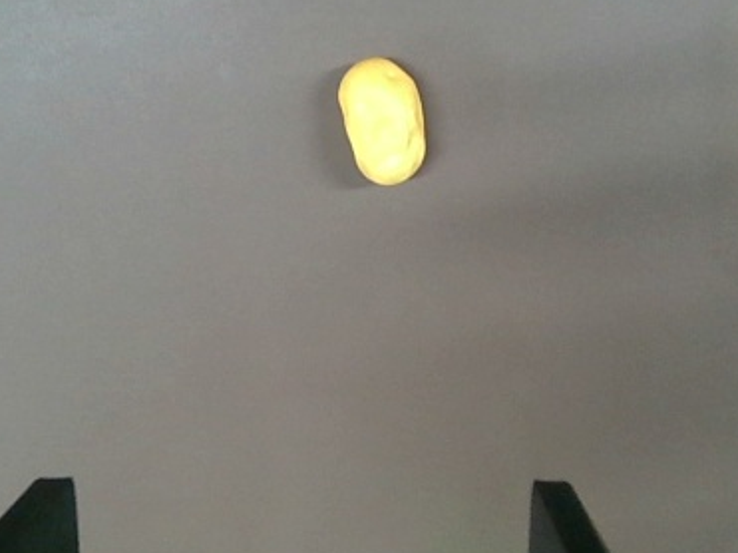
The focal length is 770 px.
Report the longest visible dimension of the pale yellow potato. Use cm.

9

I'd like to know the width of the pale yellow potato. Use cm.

5

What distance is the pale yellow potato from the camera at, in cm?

53

